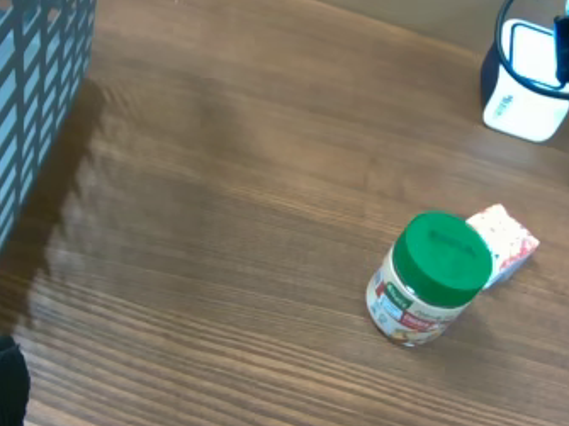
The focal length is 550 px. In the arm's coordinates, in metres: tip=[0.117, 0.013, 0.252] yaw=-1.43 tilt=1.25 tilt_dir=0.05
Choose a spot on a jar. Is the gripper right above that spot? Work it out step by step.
Jar: pixel (432, 277)
Going straight down, the gripper lands: below the picture
Offset right in the picture ≈ 0.134 m
Offset up in the picture ≈ 0.160 m
Picture right, in the arm's axes = (cos(yaw), sin(yaw)) = (cos(-1.43), sin(-1.43)) = (0.140, -0.990)
Picture up, in the arm's axes = (-sin(yaw), cos(yaw)) = (0.990, 0.140)
Move = offset right × picture right + offset up × picture up = 0.134 × (0.140, -0.990) + 0.160 × (0.990, 0.140) = (0.177, -0.110) m
New position = tip + move = (0.117, 0.013) + (0.177, -0.110) = (0.294, -0.097) m
Length of the move = √(0.177² + (-0.110)²) = 0.208 m
Lined up (within 0.02 m)? 0.208 ≥ 0.02, so no
